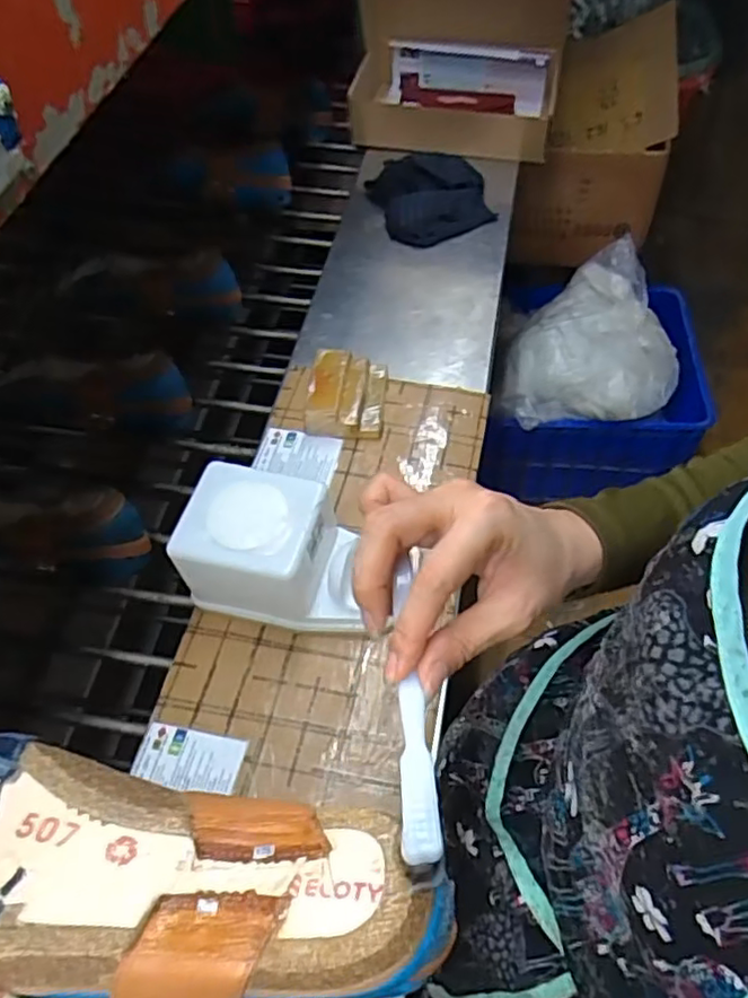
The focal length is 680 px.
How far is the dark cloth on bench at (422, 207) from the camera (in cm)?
96.0
